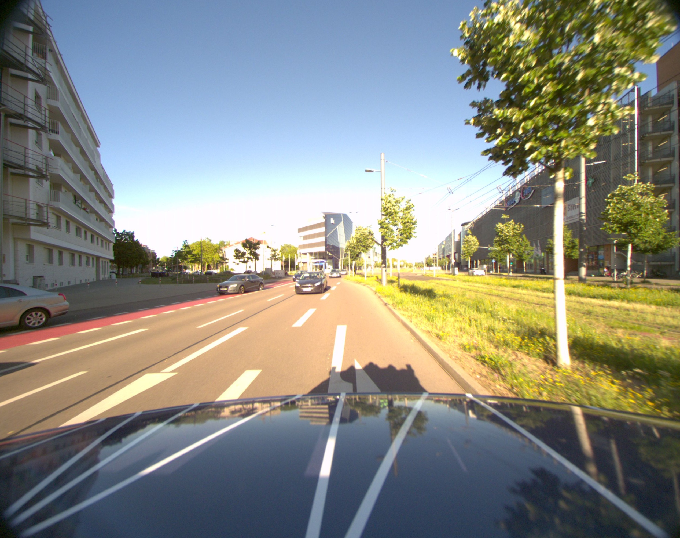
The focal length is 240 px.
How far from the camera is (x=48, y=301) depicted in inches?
314

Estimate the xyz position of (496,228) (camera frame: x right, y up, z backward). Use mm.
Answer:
(16076, 4103, -24671)

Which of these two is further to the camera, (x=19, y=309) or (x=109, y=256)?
(x=109, y=256)

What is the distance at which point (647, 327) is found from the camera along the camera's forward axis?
6.86 meters

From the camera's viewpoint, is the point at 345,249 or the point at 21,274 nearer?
the point at 21,274

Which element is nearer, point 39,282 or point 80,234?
point 39,282

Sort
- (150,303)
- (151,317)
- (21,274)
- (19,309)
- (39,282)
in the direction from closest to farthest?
(19,309)
(151,317)
(150,303)
(21,274)
(39,282)

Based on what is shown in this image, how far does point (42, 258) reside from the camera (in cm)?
2001

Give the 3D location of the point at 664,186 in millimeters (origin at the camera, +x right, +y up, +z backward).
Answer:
(38876, 9826, -28603)

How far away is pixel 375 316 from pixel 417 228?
7.69m

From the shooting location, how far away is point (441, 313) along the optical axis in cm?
794

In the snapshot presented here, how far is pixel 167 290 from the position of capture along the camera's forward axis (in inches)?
851

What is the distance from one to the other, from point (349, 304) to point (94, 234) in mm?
41592

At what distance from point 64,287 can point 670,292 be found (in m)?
44.3

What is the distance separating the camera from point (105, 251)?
4116 centimetres

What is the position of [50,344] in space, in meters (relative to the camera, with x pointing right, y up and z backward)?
(-7.41, -1.92, -6.38)

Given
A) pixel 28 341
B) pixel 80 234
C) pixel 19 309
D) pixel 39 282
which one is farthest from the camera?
pixel 80 234

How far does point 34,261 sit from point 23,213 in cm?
421

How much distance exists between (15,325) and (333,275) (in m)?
34.3

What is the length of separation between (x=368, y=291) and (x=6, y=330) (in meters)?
14.9

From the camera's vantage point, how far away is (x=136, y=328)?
7.79m

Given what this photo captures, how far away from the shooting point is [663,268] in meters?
29.6

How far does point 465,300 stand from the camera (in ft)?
38.0
